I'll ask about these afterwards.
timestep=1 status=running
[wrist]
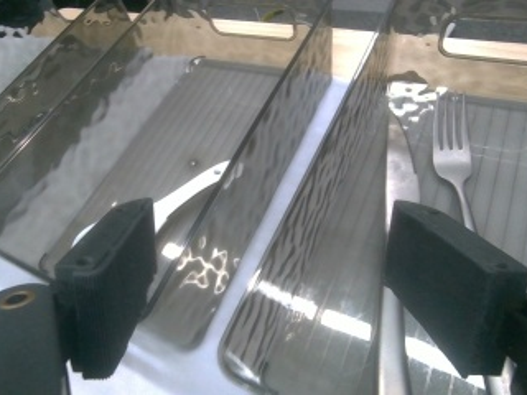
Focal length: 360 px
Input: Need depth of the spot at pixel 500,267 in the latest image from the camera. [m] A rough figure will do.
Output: 0.07 m
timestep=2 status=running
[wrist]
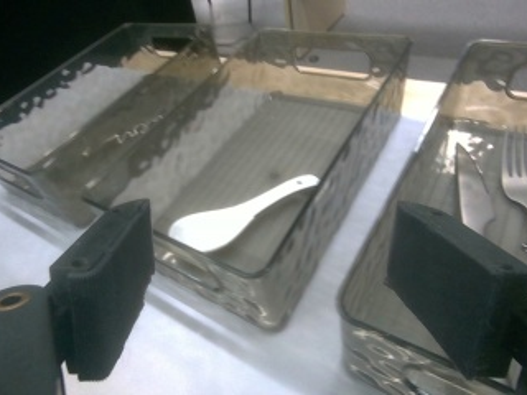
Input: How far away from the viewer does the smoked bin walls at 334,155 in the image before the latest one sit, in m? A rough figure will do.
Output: 0.21 m
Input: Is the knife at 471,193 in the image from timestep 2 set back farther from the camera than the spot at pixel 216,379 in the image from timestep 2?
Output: yep
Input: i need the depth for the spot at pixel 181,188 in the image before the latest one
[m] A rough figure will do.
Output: 0.26 m
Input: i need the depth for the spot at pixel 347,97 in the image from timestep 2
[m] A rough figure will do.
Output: 0.39 m
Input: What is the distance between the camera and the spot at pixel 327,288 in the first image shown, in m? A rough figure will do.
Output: 0.22 m
